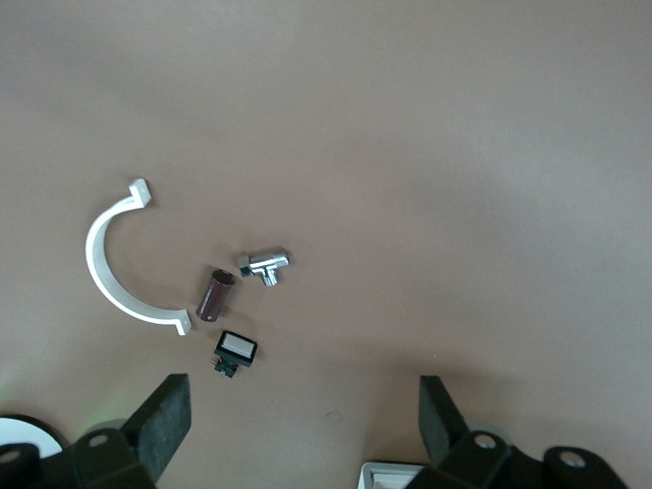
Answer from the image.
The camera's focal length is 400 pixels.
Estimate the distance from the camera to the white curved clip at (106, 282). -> 0.480 m
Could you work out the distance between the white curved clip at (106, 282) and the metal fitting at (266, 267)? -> 0.200 m
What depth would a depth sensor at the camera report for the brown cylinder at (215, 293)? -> 0.473 m
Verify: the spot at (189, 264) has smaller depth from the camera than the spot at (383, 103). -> no
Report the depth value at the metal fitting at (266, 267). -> 0.466 m
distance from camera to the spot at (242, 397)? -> 0.571 m
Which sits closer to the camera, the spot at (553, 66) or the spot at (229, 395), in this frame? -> the spot at (553, 66)
